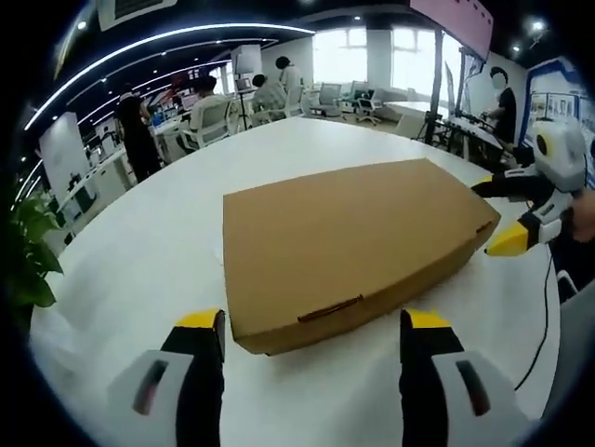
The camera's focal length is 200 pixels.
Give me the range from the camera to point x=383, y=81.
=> approximately 323.0 cm
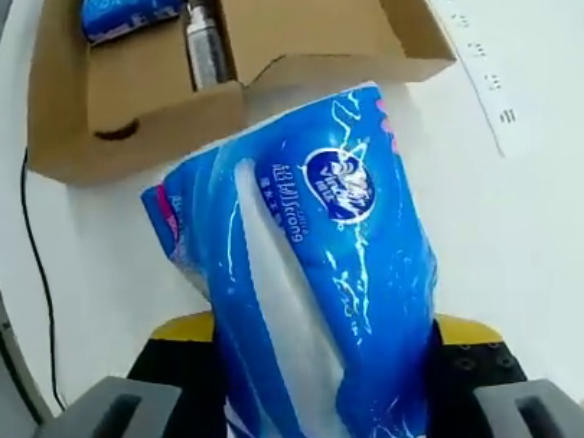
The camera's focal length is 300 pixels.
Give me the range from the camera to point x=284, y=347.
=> approximately 7.5 cm
